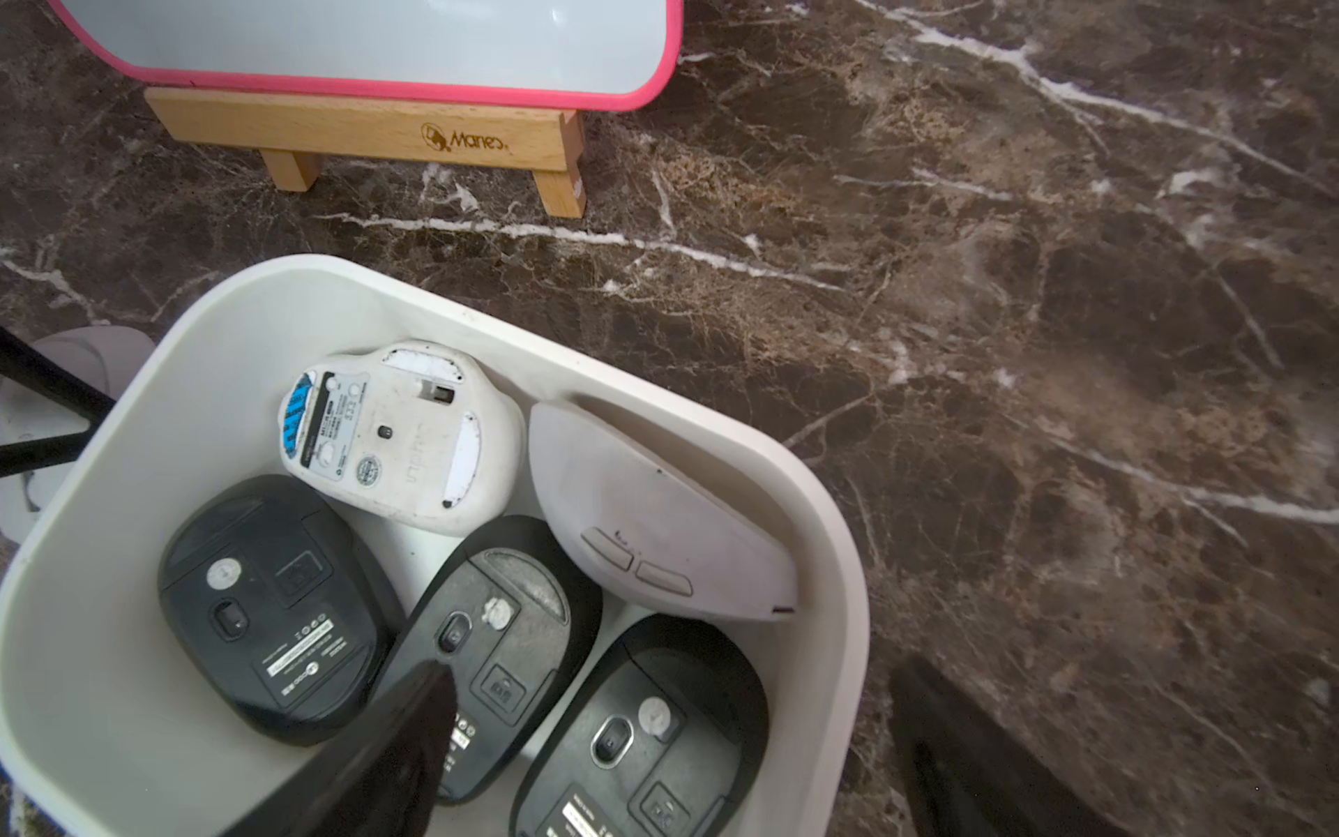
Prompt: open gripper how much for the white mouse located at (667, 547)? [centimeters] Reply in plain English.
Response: The white mouse located at (667, 547) has a width of 3.8 cm.

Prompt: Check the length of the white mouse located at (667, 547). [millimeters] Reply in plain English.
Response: Based on the photo, the length of the white mouse located at (667, 547) is estimated at 88 mm.

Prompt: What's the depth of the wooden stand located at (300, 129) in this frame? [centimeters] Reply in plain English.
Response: From where the picture was taken, the wooden stand located at (300, 129) is about 20.3 cm away.

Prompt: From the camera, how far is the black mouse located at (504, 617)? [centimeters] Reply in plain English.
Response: Relative to the camera, the black mouse located at (504, 617) sits at a depth of 16.1 cm.

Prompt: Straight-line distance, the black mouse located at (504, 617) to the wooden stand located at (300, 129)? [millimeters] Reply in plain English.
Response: The distance of the black mouse located at (504, 617) from the wooden stand located at (300, 129) is about 212 mm.

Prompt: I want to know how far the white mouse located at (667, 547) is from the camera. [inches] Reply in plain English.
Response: The z-distance from the camera to the white mouse located at (667, 547) is 5.4 in.

